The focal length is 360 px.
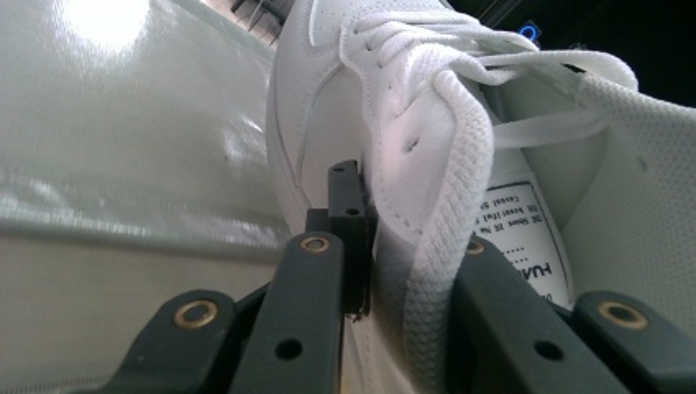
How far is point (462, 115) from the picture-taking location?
0.082m

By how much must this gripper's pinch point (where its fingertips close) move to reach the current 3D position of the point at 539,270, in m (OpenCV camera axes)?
(0.057, 0.024, 0.013)

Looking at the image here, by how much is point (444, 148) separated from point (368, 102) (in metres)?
0.038

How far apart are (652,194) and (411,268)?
7.5 cm

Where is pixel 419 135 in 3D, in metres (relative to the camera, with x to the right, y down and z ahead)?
(0.018, -0.015, 0.089)

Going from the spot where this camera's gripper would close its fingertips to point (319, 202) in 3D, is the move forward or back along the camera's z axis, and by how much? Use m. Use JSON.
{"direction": "forward", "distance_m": 0.034}

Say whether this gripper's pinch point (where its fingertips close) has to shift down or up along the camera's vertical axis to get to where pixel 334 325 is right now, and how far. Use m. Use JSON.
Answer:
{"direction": "down", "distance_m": 0.018}

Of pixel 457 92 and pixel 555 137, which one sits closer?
pixel 457 92

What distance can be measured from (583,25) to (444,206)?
138.2cm

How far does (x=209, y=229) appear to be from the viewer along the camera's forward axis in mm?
410

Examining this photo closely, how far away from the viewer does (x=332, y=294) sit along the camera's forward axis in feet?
0.203

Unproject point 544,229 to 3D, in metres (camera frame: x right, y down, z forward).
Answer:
(0.073, 0.012, 0.133)

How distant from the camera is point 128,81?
1.393 feet

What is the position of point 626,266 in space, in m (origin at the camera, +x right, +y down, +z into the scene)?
(0.088, 0.022, 0.111)

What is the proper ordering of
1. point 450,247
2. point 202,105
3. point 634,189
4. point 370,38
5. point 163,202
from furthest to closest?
point 202,105 → point 163,202 → point 370,38 → point 634,189 → point 450,247

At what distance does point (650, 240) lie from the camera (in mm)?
101

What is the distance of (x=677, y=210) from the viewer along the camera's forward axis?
0.307 ft

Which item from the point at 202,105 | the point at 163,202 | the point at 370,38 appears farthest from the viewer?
the point at 202,105

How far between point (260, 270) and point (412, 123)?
1.214ft

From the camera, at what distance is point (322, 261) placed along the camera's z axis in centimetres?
7.1

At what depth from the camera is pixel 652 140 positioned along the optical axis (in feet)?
0.308

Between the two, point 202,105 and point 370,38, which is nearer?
point 370,38

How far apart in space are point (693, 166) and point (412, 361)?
8.5cm

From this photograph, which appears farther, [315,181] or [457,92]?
[315,181]

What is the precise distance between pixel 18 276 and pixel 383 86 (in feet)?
0.997

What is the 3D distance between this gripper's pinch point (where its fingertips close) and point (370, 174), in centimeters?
1.3

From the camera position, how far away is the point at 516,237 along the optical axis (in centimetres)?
12.8
